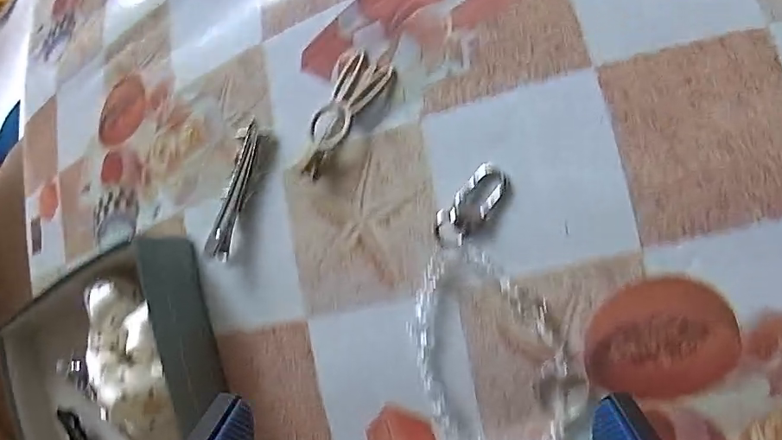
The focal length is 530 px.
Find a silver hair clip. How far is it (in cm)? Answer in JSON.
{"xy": [236, 191], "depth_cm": 22.3}
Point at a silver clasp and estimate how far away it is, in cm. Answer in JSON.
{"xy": [475, 196], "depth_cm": 18.5}
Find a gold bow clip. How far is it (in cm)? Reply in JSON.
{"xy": [348, 98], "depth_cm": 20.5}
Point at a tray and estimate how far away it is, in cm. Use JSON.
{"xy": [185, 329], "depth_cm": 22.5}
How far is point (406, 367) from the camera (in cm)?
19.8
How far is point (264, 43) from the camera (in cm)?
22.3
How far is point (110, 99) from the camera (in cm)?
27.5
